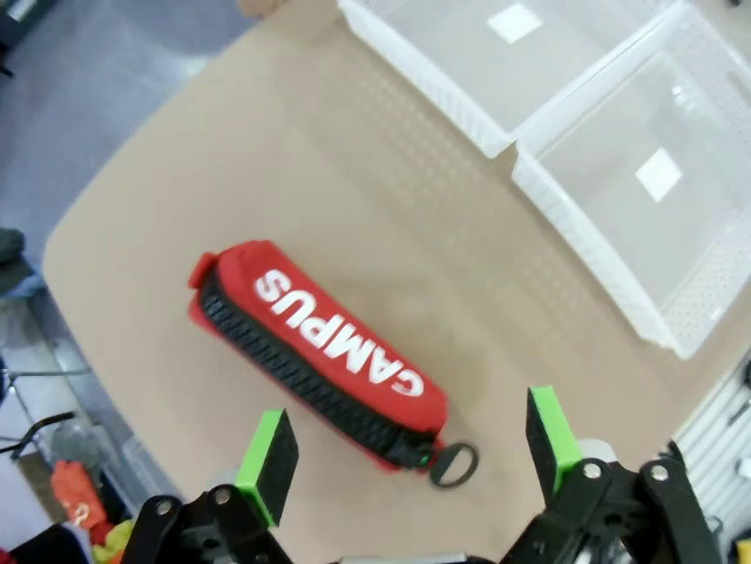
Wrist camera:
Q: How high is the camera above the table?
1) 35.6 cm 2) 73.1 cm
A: 1
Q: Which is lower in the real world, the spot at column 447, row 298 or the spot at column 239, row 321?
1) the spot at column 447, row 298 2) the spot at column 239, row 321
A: 1
